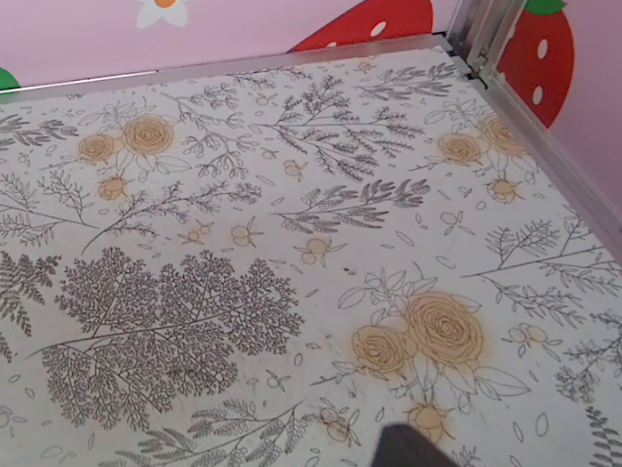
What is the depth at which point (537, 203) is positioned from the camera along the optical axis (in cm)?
47.7

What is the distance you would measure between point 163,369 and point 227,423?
1.65 inches

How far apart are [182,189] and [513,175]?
226 mm

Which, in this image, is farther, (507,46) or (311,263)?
(507,46)

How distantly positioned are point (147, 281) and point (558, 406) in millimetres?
222

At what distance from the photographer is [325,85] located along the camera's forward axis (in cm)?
51.2

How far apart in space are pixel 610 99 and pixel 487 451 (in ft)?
0.91

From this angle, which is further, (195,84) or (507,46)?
(507,46)

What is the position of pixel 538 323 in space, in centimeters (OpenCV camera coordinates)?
(11.7, 4.2, 42.1)

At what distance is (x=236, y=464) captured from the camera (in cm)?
33.1

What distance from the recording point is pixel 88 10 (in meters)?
0.45

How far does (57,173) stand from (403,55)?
0.31 meters

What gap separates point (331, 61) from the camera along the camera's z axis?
53.2 centimetres

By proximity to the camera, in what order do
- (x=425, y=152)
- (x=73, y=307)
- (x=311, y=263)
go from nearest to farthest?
(x=73, y=307)
(x=311, y=263)
(x=425, y=152)

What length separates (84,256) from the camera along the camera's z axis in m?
0.38

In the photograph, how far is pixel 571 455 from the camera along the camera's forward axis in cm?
37.9

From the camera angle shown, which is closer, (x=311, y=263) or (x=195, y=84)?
(x=311, y=263)

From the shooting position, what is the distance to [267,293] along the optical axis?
0.39 meters

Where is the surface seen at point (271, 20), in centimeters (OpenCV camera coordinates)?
(-3.1, -17.0, 52.2)

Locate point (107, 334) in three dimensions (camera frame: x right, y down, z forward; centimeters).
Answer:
(-11.7, 5.8, 35.1)

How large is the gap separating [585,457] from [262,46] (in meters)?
0.34

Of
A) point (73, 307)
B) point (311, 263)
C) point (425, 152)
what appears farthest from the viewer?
point (425, 152)

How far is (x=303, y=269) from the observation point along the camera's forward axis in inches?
16.03
